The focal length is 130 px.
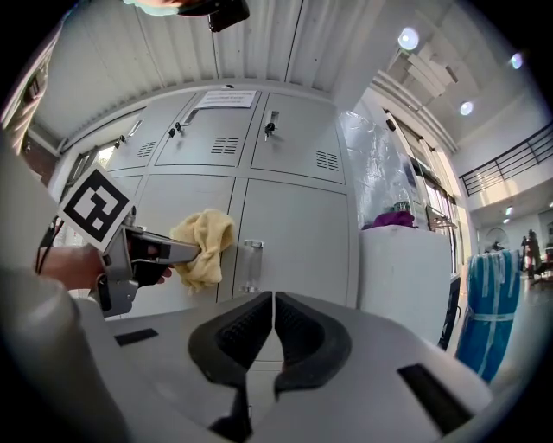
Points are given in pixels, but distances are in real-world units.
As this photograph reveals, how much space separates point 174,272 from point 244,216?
196 millimetres

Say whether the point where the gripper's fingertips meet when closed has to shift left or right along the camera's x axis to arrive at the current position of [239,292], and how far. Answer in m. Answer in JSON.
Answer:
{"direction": "left", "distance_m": 0.067}

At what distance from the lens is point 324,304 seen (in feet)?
0.27

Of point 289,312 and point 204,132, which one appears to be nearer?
point 289,312

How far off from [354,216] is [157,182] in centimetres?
52.7

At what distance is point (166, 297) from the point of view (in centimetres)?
21.4

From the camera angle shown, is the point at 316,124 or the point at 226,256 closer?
the point at 226,256

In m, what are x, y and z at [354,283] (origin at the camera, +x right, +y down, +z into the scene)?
(0.189, 0.141, 0.274)

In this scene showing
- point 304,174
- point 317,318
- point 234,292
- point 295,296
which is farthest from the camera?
point 304,174

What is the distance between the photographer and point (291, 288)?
25.6cm

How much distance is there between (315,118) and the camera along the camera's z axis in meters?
0.39

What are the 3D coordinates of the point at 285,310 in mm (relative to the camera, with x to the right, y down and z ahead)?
(7, 62, 86)

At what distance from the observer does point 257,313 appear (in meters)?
0.08

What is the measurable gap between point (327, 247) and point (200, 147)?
0.42 metres

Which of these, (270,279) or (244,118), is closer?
(270,279)

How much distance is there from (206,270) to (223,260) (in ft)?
0.21

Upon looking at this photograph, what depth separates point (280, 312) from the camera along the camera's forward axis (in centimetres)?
9.2

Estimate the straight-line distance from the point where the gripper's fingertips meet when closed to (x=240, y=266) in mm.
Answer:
164

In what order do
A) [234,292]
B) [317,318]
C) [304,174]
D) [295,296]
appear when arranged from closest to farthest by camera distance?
[317,318]
[295,296]
[234,292]
[304,174]

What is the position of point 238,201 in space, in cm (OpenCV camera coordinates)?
(-8.6, -5.3, 28.2)

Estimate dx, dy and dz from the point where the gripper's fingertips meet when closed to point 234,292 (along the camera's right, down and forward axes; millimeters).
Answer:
(-77, 81, 133)

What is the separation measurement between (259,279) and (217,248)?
0.11 m

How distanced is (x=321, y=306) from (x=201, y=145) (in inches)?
16.94

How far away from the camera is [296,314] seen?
74 mm

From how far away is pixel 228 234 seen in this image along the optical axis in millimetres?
220

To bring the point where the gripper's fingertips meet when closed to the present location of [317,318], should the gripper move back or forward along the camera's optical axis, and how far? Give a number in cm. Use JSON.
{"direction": "back", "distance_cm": 4.4}

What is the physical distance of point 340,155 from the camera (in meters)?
0.36
